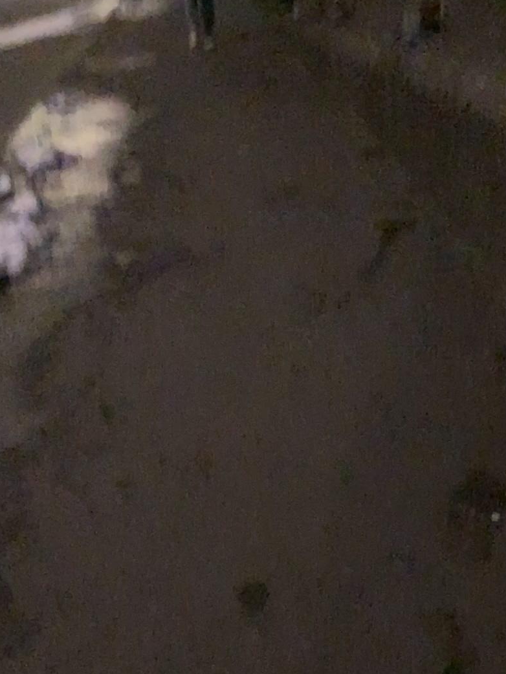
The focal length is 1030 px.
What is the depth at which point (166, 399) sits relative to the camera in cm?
290

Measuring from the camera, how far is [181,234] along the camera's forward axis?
171 inches

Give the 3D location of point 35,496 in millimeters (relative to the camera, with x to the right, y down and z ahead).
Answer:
(-542, 398, 2564)

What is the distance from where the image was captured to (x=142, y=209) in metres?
4.65

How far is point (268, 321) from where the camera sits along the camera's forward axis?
3.50 meters

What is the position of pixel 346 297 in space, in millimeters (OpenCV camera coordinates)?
(336, -140, 3707)

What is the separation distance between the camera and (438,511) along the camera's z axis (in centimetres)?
235

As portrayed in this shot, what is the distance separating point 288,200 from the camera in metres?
4.60

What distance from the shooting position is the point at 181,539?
233cm

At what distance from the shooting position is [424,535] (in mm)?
2257

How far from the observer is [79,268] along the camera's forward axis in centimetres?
400

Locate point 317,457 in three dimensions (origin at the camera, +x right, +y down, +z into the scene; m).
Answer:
(0.17, 0.31, 2.62)
